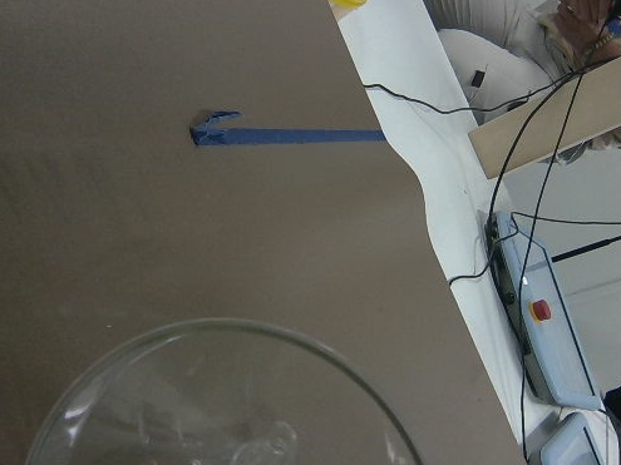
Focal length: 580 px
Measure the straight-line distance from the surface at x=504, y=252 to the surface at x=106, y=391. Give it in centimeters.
I get 74.7 centimeters.
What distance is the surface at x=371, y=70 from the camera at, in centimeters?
I'd estimate 79.9 centimeters.
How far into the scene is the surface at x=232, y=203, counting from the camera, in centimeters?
The surface at x=232, y=203 sits about 29.0 centimeters away.
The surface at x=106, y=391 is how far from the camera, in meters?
It's about 0.197 meters away.
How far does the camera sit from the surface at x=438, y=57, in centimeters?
Approximately 107.9 centimeters.
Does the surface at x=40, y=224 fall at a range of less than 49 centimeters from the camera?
yes
